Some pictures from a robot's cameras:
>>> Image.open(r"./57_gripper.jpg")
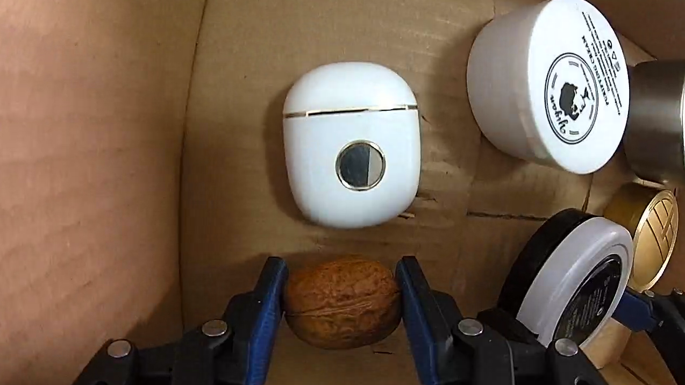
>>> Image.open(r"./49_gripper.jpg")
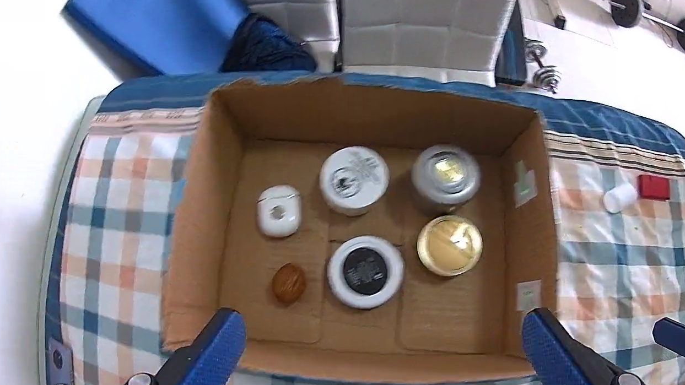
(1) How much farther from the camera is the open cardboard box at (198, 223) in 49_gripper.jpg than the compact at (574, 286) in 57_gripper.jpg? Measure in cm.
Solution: 20.4 centimetres
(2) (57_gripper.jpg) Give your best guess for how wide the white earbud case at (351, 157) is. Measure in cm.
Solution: approx. 4.3 centimetres
